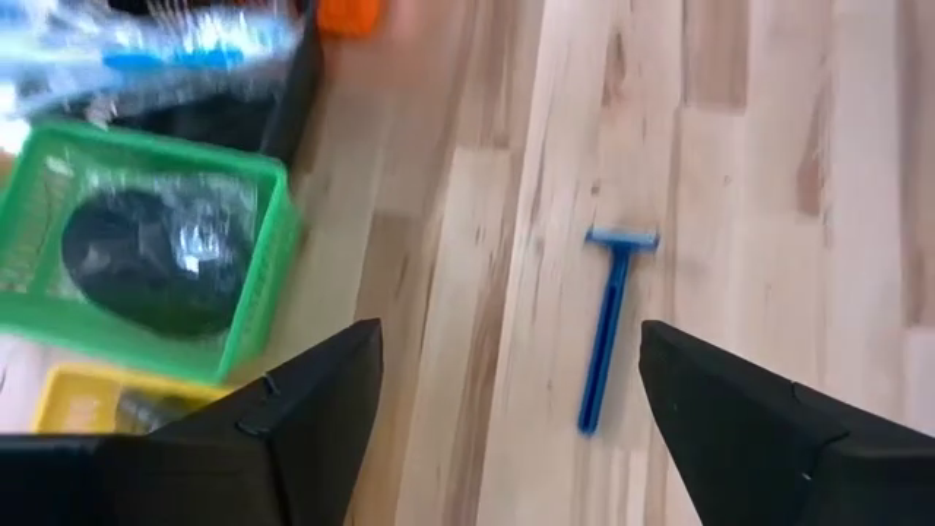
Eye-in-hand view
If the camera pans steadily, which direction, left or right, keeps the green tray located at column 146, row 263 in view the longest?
left
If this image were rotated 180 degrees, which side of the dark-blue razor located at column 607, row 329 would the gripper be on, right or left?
right
